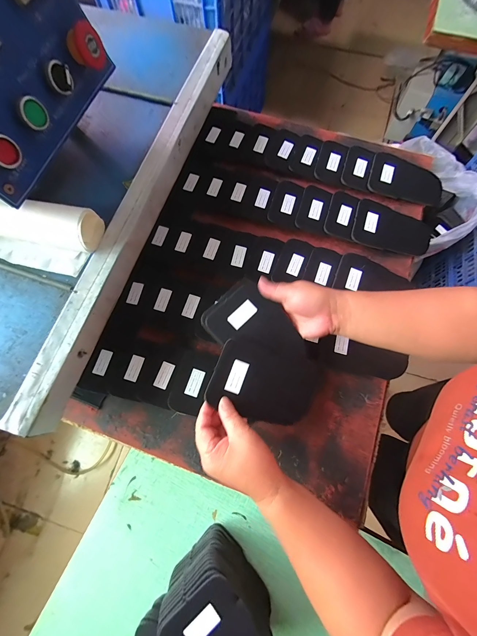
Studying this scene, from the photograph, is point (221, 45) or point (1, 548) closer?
point (221, 45)

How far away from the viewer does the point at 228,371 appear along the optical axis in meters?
0.37

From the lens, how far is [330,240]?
50.4 centimetres

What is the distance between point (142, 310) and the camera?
0.47 meters

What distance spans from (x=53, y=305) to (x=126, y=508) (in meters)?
0.36

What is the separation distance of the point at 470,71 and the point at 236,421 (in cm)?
161.9

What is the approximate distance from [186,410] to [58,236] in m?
0.30

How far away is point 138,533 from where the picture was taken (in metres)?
0.45

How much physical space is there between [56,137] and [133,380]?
0.34 m

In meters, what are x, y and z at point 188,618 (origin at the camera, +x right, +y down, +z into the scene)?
(-0.061, 0.365, 0.329)

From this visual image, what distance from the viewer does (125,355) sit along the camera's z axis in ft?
1.47

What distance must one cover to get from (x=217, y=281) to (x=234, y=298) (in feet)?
0.32

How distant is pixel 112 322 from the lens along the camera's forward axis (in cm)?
46.6

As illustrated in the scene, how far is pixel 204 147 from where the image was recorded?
566 millimetres

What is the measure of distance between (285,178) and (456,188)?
0.88m

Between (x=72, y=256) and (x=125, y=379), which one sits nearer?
(x=72, y=256)

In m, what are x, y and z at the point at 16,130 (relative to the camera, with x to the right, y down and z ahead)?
(-0.229, -0.193, 0.279)

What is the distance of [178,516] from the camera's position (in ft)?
1.51

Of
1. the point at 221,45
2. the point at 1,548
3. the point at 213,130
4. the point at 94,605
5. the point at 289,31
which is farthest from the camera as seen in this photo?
the point at 289,31

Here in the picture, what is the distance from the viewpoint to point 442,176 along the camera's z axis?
3.406 ft

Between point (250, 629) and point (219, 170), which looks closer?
point (250, 629)

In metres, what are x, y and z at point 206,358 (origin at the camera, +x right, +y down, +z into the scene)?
(-0.052, 0.066, 0.443)

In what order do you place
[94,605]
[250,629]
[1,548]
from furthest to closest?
[1,548], [94,605], [250,629]
